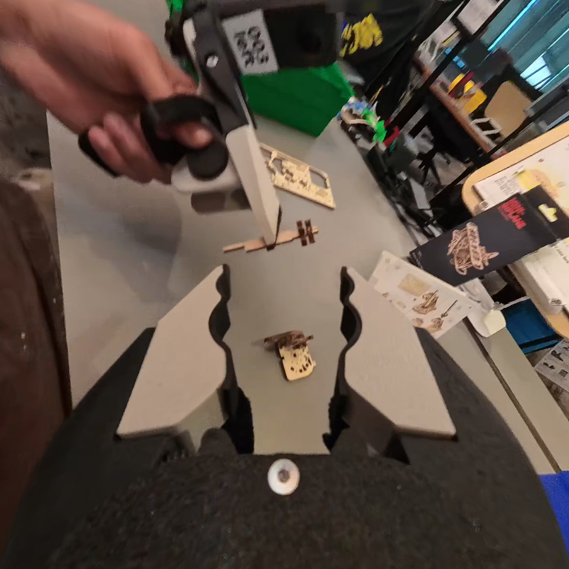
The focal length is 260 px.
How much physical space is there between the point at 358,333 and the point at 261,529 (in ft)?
0.20

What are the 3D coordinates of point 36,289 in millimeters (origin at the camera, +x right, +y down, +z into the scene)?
(-181, 5, 196)

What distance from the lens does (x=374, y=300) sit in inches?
4.06

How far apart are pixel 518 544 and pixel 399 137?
2.420ft

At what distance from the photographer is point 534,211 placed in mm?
398

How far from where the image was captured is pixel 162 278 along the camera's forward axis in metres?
0.25

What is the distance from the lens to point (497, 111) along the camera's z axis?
200.3cm

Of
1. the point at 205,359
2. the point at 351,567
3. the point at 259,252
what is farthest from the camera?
the point at 259,252

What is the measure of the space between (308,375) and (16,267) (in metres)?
0.26

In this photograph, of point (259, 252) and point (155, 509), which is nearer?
point (155, 509)

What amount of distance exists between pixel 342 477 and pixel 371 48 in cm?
145.3

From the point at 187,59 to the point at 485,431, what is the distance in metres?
0.27

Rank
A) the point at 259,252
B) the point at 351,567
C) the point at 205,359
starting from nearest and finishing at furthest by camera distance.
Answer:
1. the point at 351,567
2. the point at 205,359
3. the point at 259,252

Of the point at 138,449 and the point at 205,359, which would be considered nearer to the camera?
the point at 138,449

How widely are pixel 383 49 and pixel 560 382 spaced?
2.28m

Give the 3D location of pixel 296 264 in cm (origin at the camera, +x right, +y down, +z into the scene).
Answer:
(1.6, -2.4, 34.5)

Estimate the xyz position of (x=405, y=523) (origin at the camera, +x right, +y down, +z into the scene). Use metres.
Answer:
(0.020, 0.040, 0.042)

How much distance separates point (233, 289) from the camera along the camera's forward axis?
0.28 meters

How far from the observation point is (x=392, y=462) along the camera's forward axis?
0.163 feet

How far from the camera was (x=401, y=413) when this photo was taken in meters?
0.06

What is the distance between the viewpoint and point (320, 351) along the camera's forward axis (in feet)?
0.96

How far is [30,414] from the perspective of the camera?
15.8cm
